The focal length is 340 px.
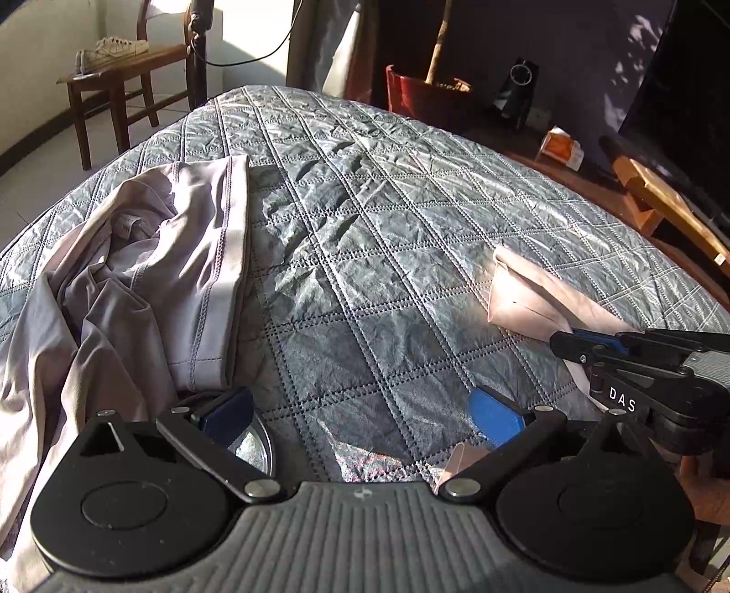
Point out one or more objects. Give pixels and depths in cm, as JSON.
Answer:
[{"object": "grey garment", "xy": [150, 273], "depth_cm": 14.5}]

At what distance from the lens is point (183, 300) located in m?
0.148

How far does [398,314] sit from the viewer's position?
6.81 inches

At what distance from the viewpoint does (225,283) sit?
0.156m

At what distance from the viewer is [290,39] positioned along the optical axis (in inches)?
22.30

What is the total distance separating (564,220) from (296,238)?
238 millimetres

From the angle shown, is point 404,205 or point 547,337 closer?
point 547,337

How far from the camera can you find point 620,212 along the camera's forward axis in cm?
57.6

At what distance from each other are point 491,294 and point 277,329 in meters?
0.120

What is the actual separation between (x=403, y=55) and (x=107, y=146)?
918 millimetres

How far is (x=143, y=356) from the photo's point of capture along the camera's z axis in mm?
121

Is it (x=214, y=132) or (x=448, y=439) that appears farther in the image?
(x=214, y=132)

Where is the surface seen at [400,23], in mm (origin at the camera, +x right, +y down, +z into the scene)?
(92, -696, 603)

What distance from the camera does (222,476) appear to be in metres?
0.061

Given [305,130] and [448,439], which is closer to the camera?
[448,439]

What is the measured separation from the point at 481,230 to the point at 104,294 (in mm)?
238

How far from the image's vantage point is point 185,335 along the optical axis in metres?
0.136

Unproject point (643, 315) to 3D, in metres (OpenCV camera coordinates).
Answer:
(0.239, 0.006, 0.214)
